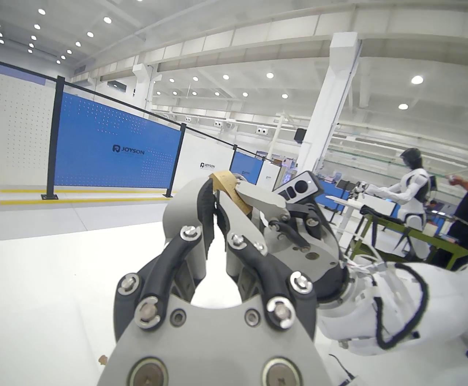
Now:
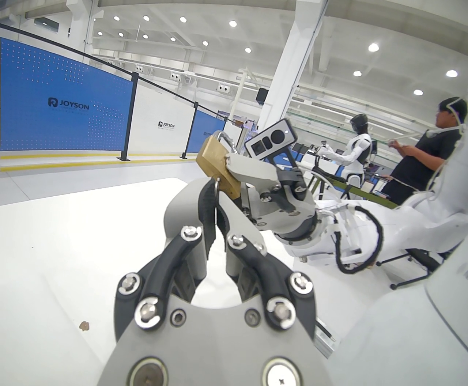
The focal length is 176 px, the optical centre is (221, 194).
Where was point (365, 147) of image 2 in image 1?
[422, 183]
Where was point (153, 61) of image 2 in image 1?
[200, 112]
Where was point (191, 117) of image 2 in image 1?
[230, 158]
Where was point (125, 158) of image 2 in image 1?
[170, 195]
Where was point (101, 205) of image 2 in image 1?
[140, 240]
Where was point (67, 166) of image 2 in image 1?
[121, 201]
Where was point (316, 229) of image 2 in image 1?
[348, 289]
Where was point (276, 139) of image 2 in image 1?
[300, 189]
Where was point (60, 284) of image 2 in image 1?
[90, 314]
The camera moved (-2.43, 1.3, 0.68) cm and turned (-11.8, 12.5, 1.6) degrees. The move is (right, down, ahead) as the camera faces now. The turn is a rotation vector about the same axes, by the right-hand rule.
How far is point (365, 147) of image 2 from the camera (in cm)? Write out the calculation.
Same point in image 1: (422, 183)
Lens distortion: too large to triangulate
Estimated depth: about 209.8 cm
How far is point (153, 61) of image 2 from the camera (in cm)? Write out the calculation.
Same point in image 1: (200, 112)
Lens distortion: too large to triangulate
Estimated depth: about 566.5 cm
